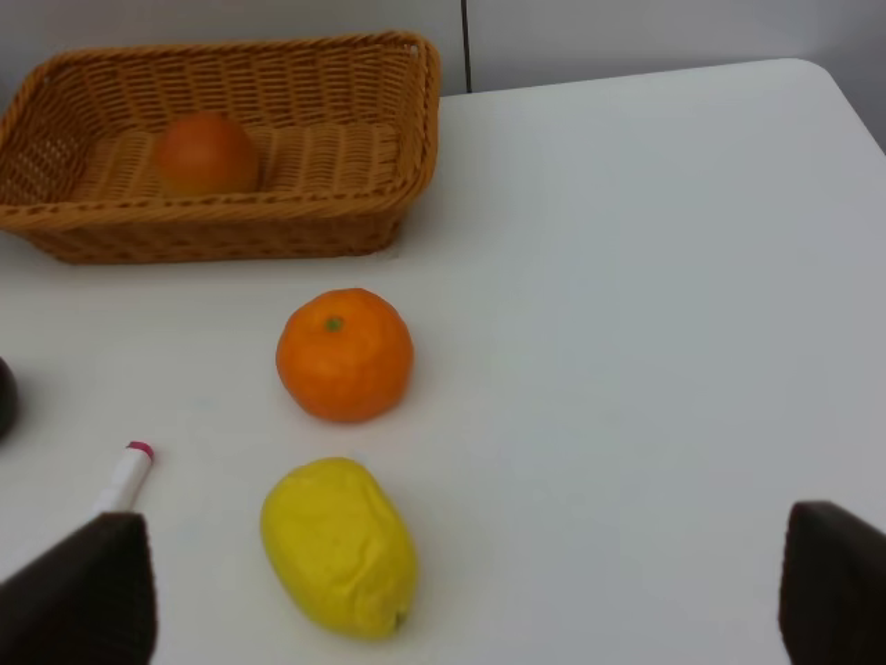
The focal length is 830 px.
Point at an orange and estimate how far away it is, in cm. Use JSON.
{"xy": [344, 355], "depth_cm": 41.6}
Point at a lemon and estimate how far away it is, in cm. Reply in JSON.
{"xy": [339, 545], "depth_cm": 34.6}
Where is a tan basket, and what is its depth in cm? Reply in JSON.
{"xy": [417, 97], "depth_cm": 56.9}
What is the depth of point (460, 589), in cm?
38.4
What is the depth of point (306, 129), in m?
0.645
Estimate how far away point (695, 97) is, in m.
0.638
